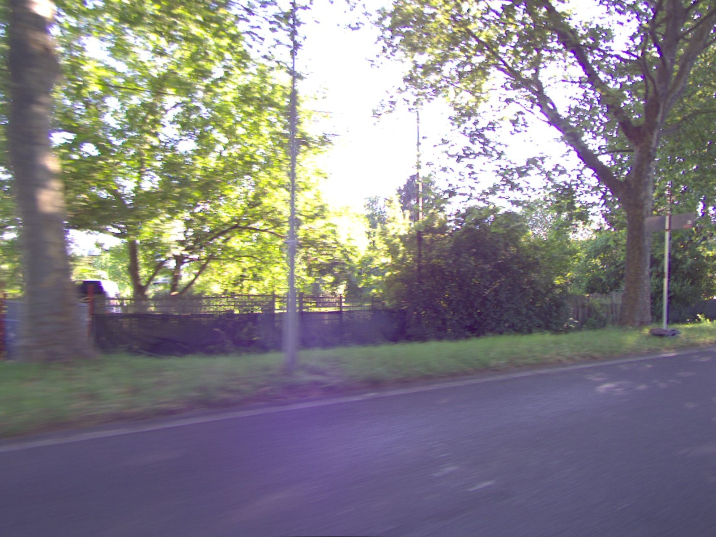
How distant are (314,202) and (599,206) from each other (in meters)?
12.5

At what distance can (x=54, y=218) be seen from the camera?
574 centimetres

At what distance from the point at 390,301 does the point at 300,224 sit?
536 centimetres

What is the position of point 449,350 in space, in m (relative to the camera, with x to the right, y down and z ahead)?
(1.51, 1.31, 7.37)

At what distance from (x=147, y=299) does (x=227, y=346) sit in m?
2.70

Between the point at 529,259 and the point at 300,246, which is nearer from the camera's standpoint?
the point at 300,246

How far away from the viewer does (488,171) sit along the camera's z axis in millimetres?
13409

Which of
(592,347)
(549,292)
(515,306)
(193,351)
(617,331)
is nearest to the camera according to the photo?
(592,347)

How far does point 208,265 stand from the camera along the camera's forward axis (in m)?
19.1

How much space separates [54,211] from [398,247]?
1298 centimetres

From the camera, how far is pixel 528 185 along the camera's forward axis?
52.3ft

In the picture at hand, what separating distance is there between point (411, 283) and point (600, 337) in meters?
7.43

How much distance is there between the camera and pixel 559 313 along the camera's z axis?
20.5m

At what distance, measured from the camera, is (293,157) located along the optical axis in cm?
591

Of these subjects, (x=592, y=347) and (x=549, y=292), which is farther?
(x=549, y=292)

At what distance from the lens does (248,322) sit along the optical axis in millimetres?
13307

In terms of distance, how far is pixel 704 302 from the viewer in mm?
29792

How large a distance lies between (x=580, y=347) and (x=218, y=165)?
9564mm

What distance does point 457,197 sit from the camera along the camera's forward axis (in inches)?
544

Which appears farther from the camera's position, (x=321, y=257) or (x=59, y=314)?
(x=321, y=257)

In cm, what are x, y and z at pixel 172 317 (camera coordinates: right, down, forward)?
(-558, 143, 1298)

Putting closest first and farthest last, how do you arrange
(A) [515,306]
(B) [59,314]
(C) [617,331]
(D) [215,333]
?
(B) [59,314] < (C) [617,331] < (D) [215,333] < (A) [515,306]

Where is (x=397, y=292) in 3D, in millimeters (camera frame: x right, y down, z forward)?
(1555, 913, 17717)
